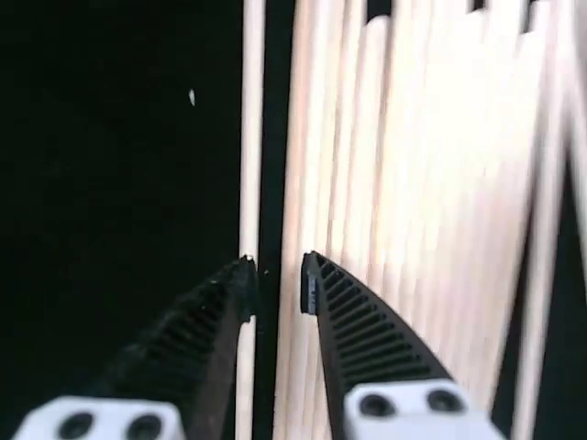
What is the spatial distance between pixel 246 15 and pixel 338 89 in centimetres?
3.4

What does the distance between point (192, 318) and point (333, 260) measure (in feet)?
0.178

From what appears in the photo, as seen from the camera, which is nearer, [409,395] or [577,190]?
[409,395]

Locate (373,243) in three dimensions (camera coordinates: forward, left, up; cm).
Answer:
(13.7, -2.8, -1.0)

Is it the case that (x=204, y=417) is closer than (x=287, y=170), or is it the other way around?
(x=204, y=417)

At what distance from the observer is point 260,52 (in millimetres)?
124

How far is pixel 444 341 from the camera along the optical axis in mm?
146

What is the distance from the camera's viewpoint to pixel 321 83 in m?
0.126

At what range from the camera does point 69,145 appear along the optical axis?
0.127 meters

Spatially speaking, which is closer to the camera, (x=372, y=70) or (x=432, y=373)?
(x=432, y=373)

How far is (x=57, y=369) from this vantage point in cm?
14.2

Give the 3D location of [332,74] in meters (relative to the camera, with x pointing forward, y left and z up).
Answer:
(0.126, -0.013, 0.042)

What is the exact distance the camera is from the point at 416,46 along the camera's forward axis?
124 millimetres

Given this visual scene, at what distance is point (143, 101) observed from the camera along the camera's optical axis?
12.5 centimetres

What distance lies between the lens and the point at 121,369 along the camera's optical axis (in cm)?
8.5

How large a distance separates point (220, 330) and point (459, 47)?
0.106m

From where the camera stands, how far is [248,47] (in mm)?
124

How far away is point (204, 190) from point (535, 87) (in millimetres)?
107

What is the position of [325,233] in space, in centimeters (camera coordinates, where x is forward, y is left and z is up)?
(13.7, -1.2, -0.6)

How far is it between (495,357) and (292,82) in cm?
12.1

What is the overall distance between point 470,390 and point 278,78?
130 millimetres
